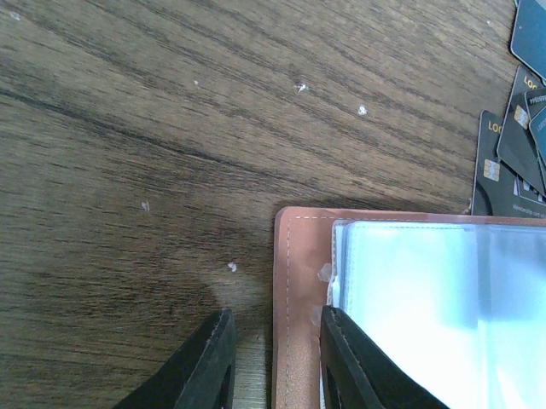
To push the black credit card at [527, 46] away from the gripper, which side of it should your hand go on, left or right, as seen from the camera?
Left
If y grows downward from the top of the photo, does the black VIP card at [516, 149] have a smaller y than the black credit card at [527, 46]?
No
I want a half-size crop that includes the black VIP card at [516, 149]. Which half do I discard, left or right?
Left
